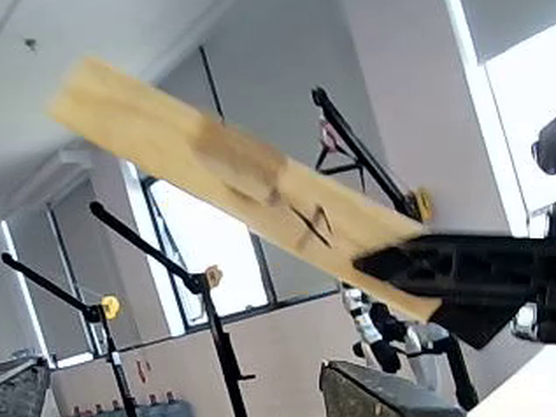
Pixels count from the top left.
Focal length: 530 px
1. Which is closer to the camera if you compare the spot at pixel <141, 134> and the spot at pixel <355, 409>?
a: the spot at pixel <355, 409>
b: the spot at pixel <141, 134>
a: the spot at pixel <355, 409>
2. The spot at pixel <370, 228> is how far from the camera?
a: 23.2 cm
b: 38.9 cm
a: 23.2 cm
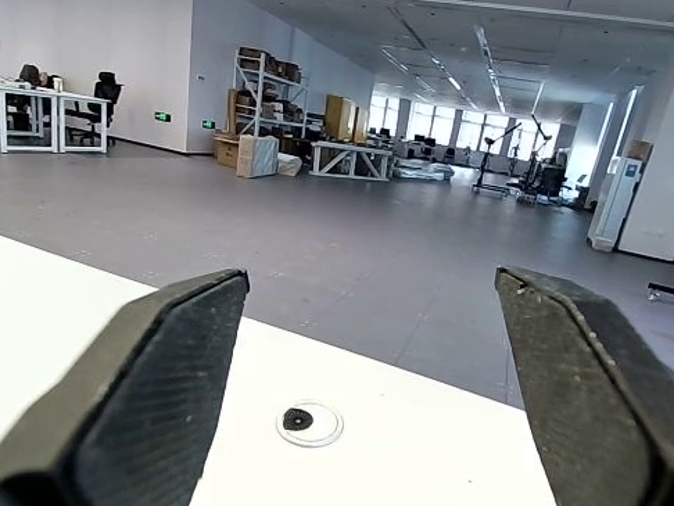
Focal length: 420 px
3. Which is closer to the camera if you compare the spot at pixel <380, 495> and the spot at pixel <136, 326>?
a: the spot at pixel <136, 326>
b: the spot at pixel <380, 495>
a: the spot at pixel <136, 326>
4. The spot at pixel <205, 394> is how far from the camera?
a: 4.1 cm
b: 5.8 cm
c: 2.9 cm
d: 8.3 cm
d: 8.3 cm
